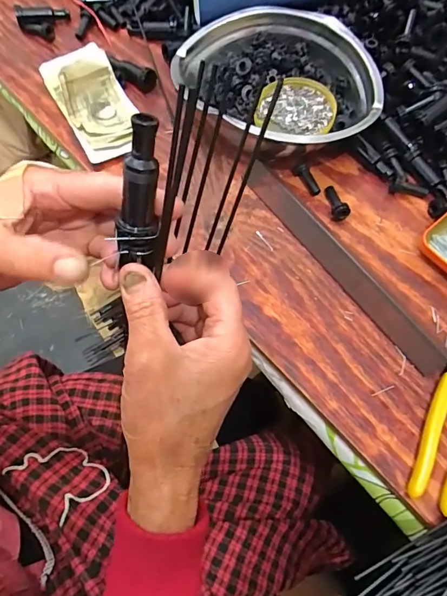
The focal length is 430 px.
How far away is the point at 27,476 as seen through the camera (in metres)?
0.403

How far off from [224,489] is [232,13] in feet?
1.855

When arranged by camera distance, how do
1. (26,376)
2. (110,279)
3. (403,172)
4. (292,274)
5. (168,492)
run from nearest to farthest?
1. (168,492)
2. (110,279)
3. (292,274)
4. (403,172)
5. (26,376)

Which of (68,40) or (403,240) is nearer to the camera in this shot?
(403,240)

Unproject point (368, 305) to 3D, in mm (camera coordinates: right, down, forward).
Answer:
(133, 7, 393)

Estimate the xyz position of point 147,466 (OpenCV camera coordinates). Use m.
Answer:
(-0.039, 0.086, 0.217)

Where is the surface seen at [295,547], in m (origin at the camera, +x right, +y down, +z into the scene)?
(0.086, 0.296, 0.507)

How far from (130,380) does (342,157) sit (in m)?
0.372

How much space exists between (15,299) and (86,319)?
0.729 ft

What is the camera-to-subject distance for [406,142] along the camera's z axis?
1.510 ft

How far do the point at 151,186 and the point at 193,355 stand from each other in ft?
0.299

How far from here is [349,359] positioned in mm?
376

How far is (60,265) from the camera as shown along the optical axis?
224 mm

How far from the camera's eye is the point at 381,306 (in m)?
0.387

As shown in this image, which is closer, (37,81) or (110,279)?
(110,279)

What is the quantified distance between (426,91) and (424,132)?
56mm

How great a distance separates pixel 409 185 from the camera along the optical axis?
0.453 meters

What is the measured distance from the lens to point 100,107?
0.498 metres

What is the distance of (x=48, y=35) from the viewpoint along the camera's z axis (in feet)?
1.804

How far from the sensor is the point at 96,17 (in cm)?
56.3

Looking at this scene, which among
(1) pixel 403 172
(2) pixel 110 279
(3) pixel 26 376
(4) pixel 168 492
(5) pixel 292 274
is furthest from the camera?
(3) pixel 26 376

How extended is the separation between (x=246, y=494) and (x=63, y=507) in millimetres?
223

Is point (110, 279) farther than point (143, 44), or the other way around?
point (143, 44)
